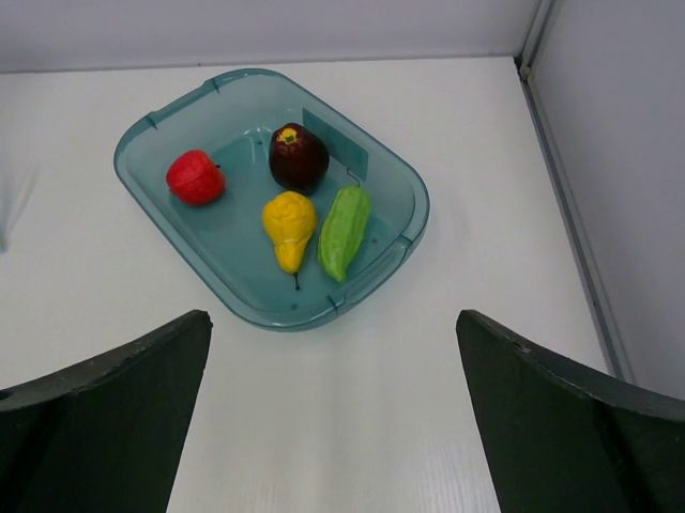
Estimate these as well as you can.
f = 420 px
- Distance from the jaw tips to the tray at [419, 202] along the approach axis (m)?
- 0.251 meters more.
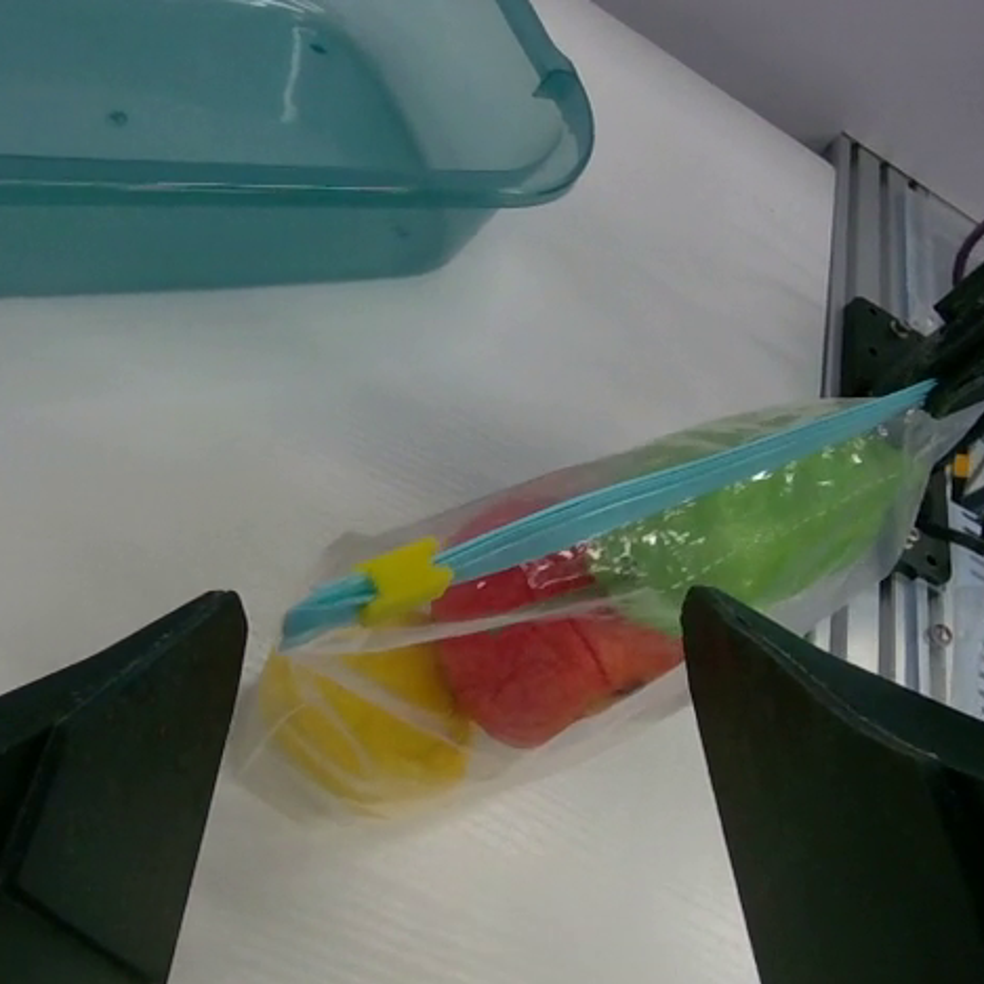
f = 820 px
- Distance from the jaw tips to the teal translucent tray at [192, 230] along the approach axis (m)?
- 0.172 meters more.
